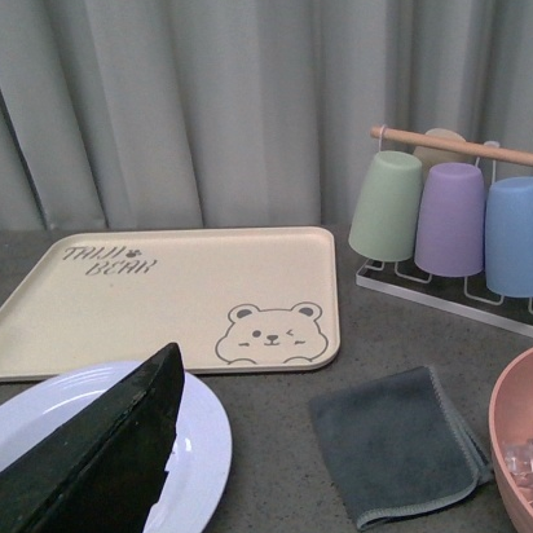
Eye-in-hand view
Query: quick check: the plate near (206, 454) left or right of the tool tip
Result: Left
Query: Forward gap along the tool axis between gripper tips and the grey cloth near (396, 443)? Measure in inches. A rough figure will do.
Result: Roughly 8 inches
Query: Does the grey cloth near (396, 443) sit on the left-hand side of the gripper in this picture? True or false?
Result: False
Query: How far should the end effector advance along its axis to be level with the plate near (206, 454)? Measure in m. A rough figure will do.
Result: Roughly 0.18 metres
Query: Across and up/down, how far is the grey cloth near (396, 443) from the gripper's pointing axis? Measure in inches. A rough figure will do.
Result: Right by 1 inch, then down by 11 inches
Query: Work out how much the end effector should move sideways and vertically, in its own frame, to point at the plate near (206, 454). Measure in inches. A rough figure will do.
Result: Left by 4 inches and down by 11 inches
